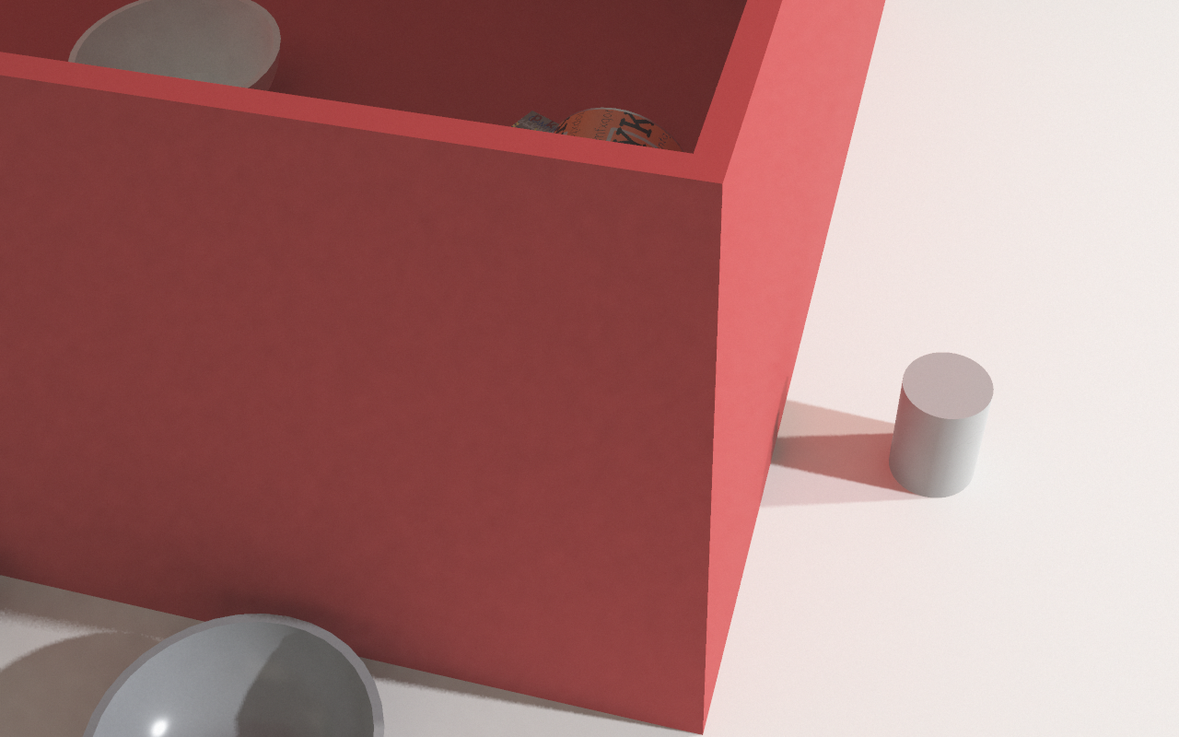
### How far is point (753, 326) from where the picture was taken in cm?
39.7 centimeters

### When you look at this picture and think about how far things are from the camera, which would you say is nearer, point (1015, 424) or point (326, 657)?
point (326, 657)

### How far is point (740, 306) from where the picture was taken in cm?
35.9 centimeters

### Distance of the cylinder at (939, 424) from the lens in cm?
48.7 centimeters

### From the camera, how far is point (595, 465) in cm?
37.4 centimeters

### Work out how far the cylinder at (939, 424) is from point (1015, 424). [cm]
6.2 centimeters

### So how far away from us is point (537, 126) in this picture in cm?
61.1 centimeters

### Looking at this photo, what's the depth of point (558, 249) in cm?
32.1 centimeters

